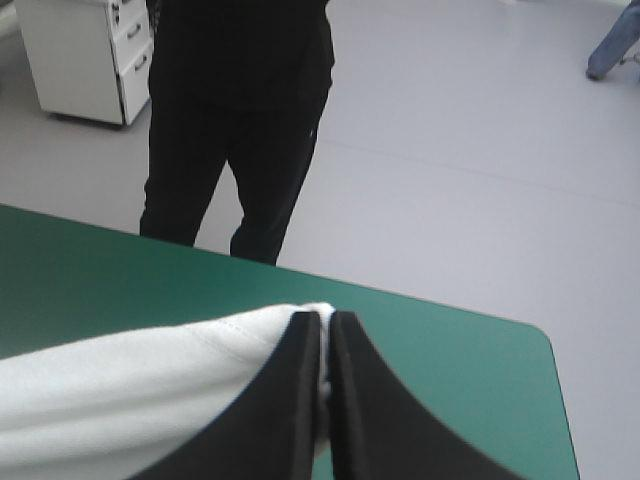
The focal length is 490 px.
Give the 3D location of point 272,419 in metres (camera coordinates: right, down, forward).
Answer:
(-0.007, 0.030, 0.074)

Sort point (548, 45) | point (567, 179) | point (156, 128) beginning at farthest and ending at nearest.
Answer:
1. point (548, 45)
2. point (567, 179)
3. point (156, 128)

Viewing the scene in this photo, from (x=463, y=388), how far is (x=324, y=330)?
626 millimetres

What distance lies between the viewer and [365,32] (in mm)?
3009

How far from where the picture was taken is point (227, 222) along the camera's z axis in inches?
68.98

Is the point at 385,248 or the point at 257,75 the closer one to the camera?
the point at 257,75

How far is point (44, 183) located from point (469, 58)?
7.673 feet

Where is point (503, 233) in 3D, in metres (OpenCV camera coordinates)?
(0.689, 0.062, 1.851)

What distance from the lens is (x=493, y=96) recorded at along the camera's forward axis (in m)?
2.62

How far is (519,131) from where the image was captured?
2.39 m

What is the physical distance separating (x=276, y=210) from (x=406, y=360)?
1.758ft

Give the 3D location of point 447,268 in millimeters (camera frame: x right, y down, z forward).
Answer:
(439, 176, 1687)

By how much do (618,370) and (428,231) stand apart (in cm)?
71.5

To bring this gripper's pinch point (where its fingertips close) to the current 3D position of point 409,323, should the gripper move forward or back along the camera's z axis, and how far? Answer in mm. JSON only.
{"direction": "forward", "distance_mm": 604}

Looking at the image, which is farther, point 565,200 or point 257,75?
point 565,200

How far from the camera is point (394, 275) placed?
5.368ft

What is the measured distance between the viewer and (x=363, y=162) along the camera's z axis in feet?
6.71

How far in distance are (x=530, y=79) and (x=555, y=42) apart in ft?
2.25

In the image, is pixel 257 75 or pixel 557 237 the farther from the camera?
pixel 557 237

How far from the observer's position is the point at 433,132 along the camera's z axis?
2.29 metres

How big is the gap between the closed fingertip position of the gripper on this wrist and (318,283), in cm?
64.0

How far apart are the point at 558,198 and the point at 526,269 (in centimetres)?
48.2

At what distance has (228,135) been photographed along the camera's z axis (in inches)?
36.91

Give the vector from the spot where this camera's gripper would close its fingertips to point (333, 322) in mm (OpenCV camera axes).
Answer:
(2, -9, -12)

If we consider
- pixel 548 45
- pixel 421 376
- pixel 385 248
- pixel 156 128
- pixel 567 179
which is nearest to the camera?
pixel 421 376

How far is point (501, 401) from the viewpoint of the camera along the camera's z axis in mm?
662

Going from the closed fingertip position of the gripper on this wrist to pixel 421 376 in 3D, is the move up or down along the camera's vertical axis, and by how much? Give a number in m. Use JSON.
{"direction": "down", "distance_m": 0.183}
